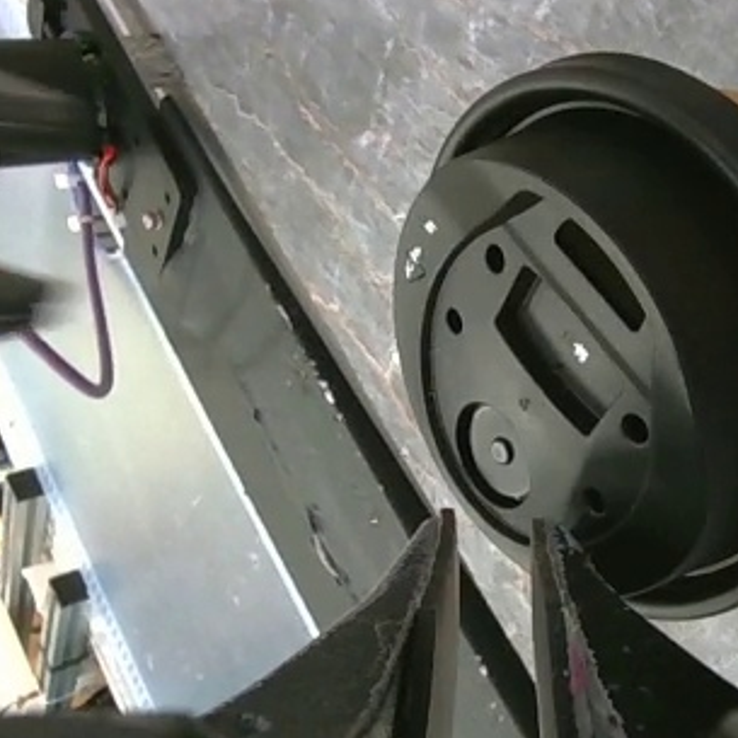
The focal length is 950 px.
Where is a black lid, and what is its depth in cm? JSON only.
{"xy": [627, 313], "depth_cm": 12.5}
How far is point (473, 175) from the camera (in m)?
0.14
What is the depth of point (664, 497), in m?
0.13
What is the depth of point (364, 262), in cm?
36.5
